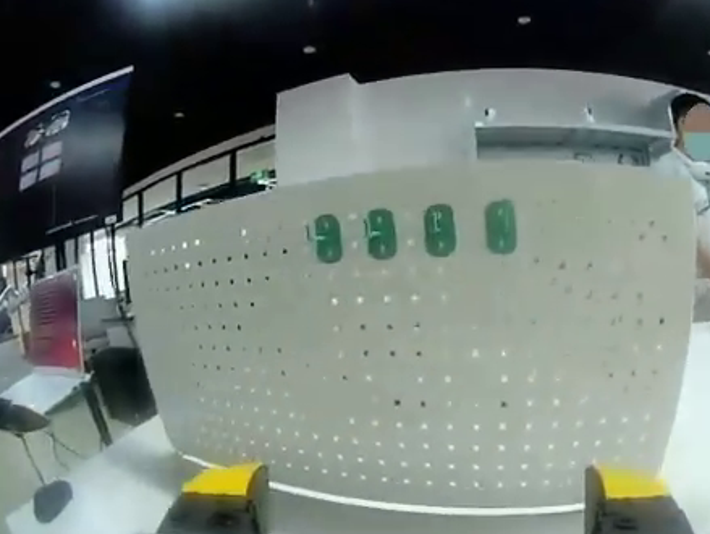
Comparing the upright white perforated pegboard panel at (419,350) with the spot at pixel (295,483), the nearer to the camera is the upright white perforated pegboard panel at (419,350).
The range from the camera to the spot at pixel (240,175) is 406 centimeters.
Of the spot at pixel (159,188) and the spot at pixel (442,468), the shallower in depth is the spot at pixel (442,468).
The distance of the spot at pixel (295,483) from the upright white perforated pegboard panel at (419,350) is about 26 centimeters.
